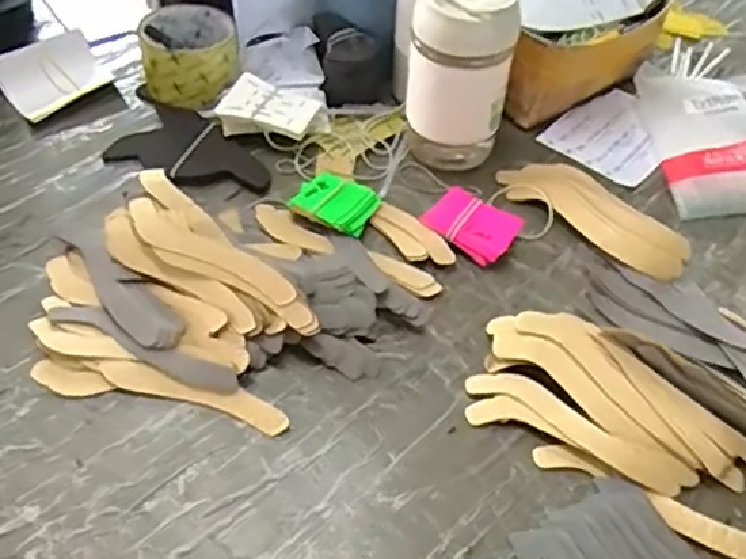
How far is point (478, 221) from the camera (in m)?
0.608
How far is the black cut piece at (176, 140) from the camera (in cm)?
67.6
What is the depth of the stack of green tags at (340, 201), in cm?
63.0
